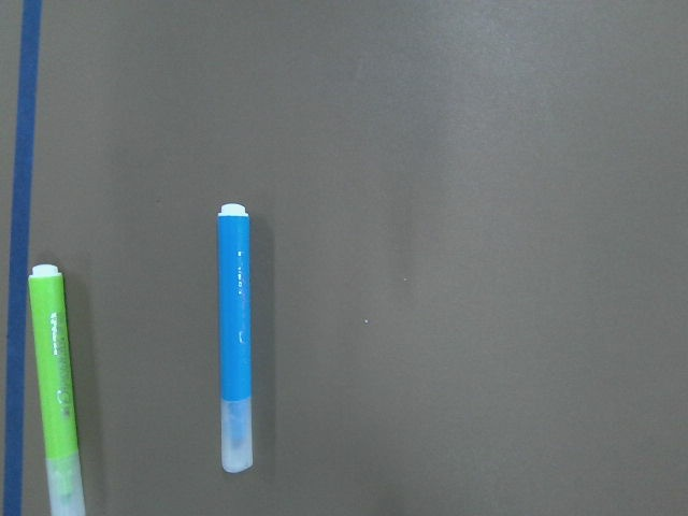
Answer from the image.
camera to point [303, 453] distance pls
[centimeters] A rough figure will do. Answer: It's 26 cm away.
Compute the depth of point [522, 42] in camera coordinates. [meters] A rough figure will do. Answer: Point [522, 42] sits about 0.25 m away.
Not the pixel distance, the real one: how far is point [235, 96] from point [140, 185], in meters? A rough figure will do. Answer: Roughly 0.07 m in a straight line.
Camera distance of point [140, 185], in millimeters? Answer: Maybe 258 mm.
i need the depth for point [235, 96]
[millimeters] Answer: I'd say 255 mm.
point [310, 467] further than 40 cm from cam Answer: no
